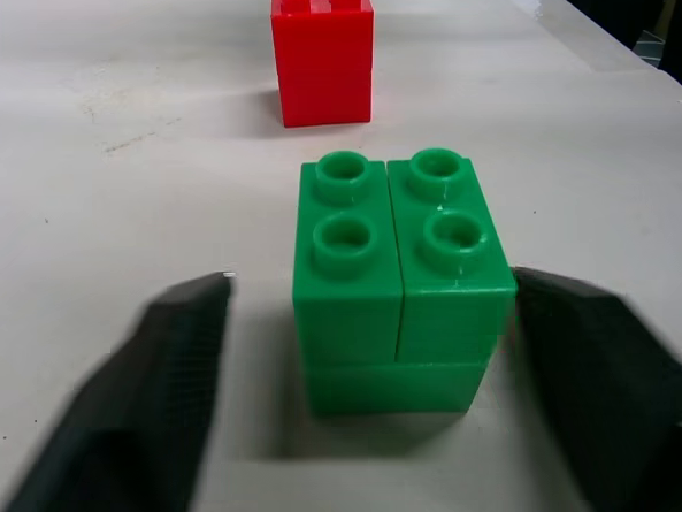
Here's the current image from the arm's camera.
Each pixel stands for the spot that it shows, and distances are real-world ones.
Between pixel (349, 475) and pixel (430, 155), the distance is 6.0 centimetres.
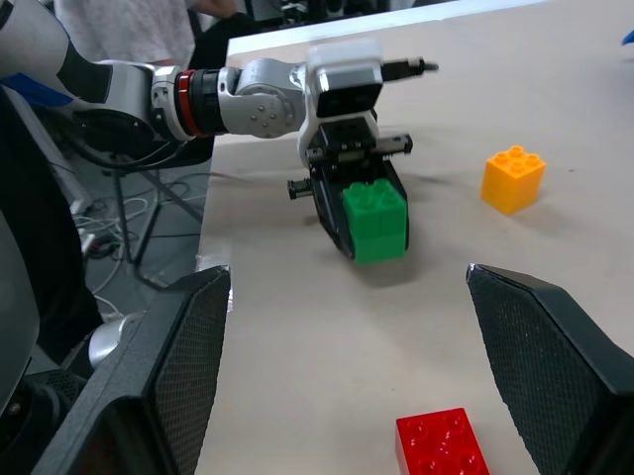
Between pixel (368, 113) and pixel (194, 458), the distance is 26.7 centimetres.
